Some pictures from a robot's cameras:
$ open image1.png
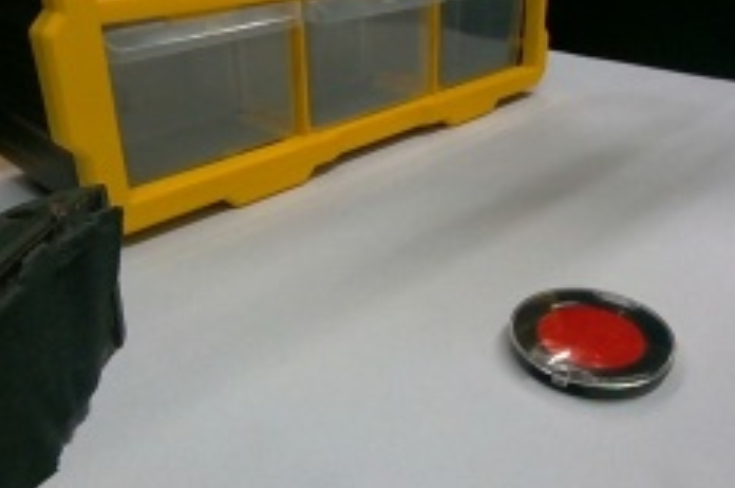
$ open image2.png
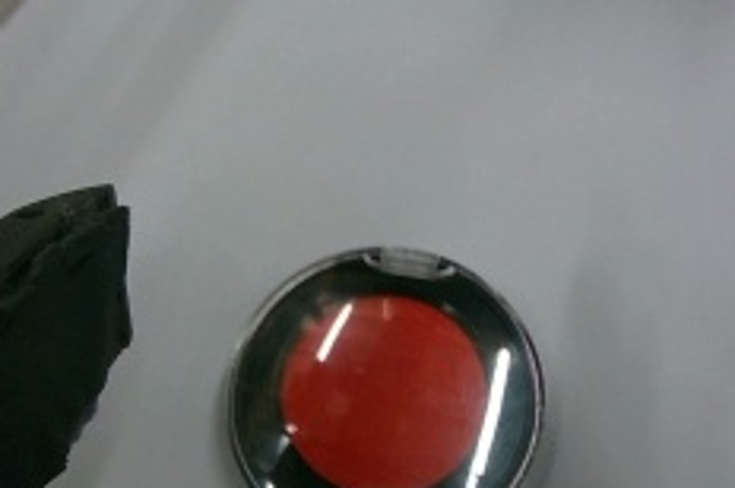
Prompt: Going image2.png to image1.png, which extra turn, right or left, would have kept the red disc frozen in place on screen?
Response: right

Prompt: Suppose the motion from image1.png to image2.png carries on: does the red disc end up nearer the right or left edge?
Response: left

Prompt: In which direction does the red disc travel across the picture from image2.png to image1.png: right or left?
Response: right

